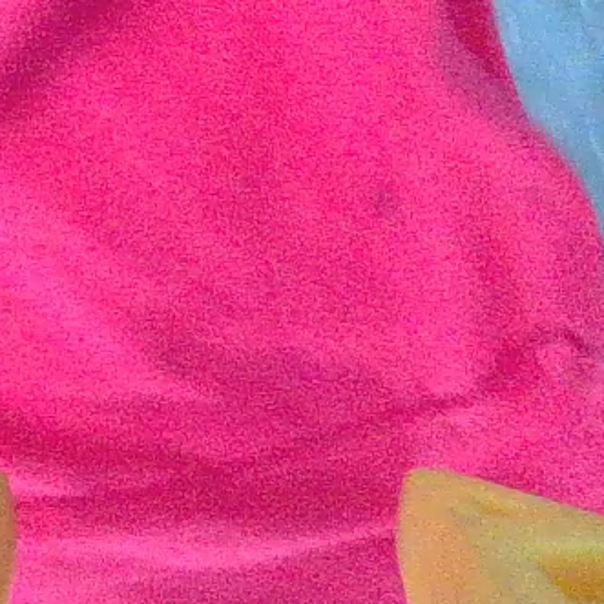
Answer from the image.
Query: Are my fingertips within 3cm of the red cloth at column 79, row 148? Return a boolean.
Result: False
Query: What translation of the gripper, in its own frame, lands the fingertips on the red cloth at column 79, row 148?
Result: Left by 2.5cm; up by 2.6cm; forward by 6.5cm
